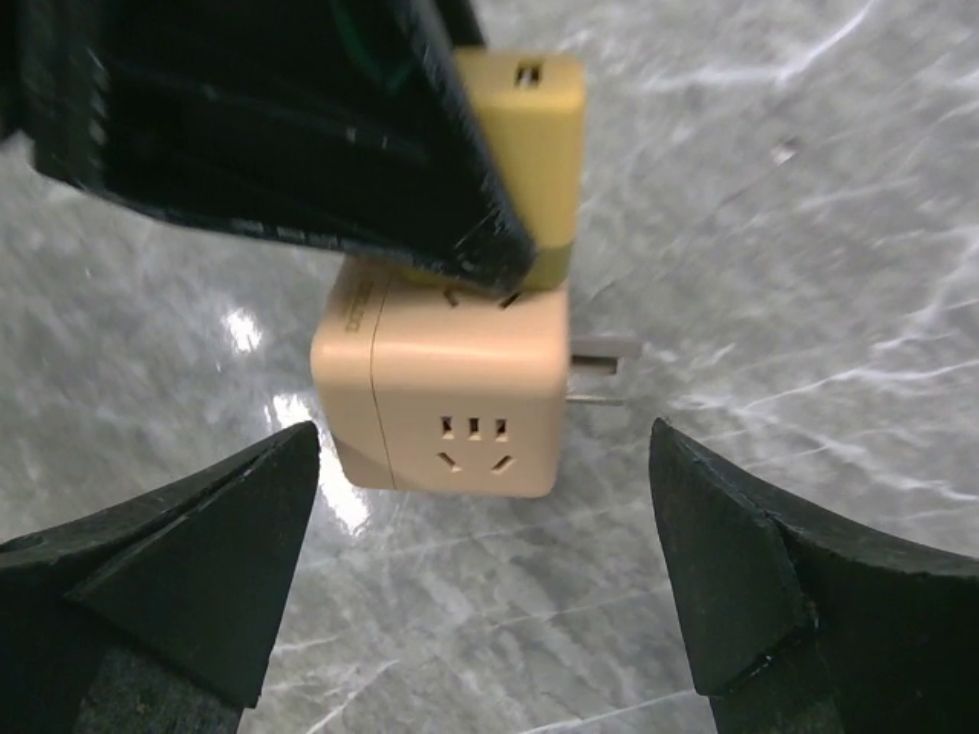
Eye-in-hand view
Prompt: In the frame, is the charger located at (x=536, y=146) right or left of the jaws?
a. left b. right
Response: b

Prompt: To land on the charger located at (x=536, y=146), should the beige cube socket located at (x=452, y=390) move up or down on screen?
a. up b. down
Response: a

